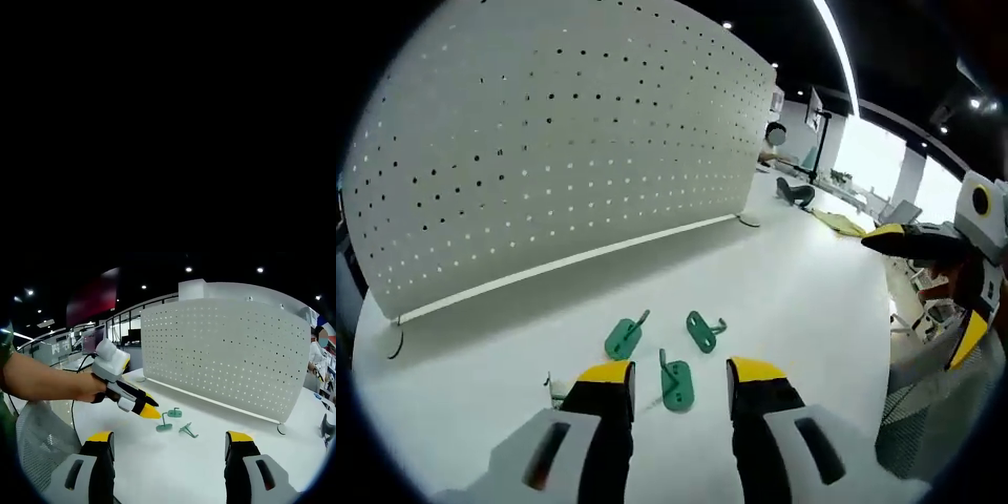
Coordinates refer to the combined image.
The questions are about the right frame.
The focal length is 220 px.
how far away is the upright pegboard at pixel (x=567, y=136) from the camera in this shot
It's about 0.183 metres away.
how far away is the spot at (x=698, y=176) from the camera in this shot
It's about 0.348 metres away.
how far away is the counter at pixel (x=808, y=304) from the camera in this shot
It's about 0.273 metres away.
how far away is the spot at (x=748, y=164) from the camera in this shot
It's about 0.426 metres away.
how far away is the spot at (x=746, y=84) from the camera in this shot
It's about 0.294 metres away.
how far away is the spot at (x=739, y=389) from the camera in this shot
It's about 0.071 metres away.
